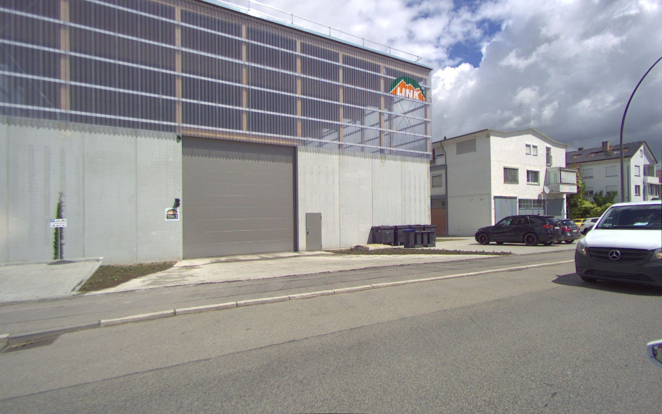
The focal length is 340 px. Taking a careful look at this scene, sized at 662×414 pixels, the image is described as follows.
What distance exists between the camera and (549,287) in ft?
22.6

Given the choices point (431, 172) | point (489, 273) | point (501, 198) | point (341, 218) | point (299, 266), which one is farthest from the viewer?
point (431, 172)

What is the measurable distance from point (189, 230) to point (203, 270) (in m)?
7.51

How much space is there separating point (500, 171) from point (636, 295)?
94.3 ft

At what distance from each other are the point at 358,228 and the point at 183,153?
36.9 feet

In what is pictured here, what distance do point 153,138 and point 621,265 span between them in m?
17.7

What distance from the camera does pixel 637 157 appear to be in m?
51.6

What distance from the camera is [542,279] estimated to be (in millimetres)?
7908

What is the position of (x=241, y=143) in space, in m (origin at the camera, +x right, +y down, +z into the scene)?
(-5.04, -3.50, 18.68)

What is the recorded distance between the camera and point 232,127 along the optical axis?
18.0 metres

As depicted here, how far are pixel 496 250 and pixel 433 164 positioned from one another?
80.7 ft

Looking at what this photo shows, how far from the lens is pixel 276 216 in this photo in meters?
19.7

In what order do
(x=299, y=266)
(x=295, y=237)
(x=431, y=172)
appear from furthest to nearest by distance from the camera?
(x=431, y=172)
(x=295, y=237)
(x=299, y=266)

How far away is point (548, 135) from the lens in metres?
37.2

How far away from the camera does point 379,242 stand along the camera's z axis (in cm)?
2072

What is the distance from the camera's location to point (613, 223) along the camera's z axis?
26.5 ft

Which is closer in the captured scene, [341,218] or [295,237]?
[295,237]

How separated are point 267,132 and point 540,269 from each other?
1460cm

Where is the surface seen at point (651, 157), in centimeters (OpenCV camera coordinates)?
(5099, -796, 5444)

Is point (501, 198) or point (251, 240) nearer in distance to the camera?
point (251, 240)

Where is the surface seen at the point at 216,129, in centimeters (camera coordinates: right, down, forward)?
(-608, -399, 1762)

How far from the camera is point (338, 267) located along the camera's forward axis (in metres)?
9.42

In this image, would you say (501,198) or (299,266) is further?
(501,198)
